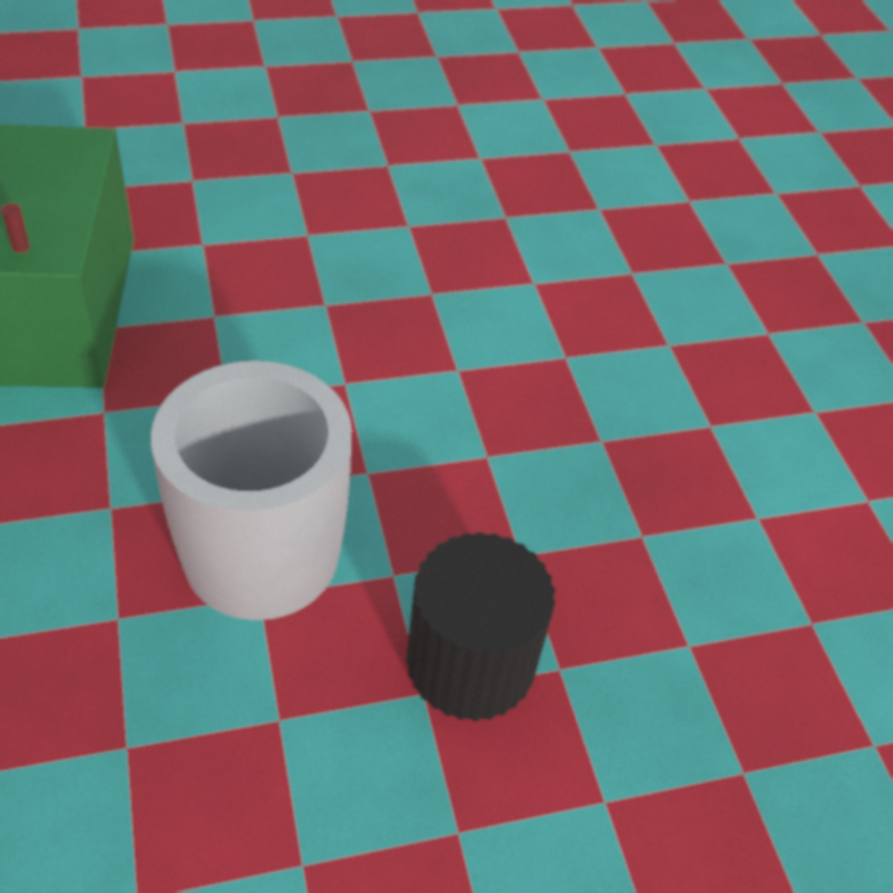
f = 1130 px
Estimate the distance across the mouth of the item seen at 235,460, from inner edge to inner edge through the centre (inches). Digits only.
1.3
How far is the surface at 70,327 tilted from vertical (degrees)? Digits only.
0
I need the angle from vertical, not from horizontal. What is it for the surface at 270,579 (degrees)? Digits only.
4
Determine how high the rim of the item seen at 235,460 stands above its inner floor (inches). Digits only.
1.7
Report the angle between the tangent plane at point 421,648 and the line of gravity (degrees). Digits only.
1
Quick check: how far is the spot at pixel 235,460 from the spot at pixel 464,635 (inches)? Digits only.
3.0
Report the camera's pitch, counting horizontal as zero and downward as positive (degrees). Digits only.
49
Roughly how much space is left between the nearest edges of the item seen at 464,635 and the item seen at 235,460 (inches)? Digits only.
0.9
